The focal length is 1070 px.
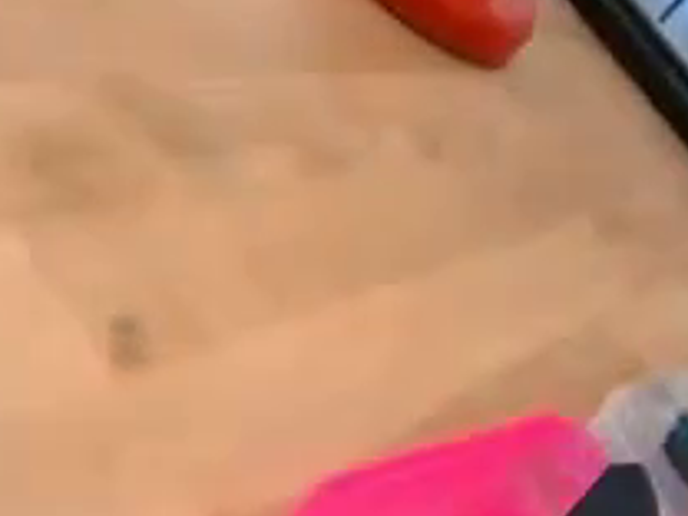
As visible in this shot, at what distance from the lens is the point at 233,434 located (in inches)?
11.88

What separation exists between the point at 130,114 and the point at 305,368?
0.10 metres

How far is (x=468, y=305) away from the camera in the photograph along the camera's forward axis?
418mm

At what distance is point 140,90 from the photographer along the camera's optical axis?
0.38m

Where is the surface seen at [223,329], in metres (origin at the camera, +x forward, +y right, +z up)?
(0.327, -0.034, -0.021)

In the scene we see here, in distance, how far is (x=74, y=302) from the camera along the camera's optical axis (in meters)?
0.30

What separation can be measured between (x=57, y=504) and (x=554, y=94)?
1.446ft

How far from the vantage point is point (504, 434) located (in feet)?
1.11

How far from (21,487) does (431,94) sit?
12.37 inches

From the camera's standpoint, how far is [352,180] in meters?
0.42

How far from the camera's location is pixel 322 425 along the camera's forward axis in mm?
325

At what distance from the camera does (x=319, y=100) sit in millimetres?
449

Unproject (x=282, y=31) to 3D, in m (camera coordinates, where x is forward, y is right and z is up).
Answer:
(0.467, -0.023, 0.094)

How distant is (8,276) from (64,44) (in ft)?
0.35

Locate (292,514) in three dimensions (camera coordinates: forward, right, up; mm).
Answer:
(295, -13, -69)

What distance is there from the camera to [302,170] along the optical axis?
0.41 metres

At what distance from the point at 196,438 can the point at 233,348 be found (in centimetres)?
3.7
